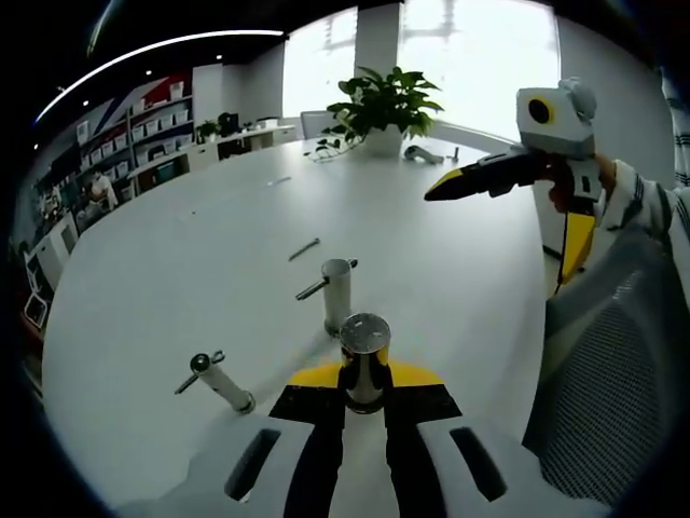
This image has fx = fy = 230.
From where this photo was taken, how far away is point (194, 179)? 0.603 m.
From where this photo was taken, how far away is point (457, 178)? 0.197 m.
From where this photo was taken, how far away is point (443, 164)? 0.765 m.
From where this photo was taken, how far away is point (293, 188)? 0.465 m.
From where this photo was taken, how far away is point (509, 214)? 0.426 m.
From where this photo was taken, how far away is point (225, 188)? 0.492 m.
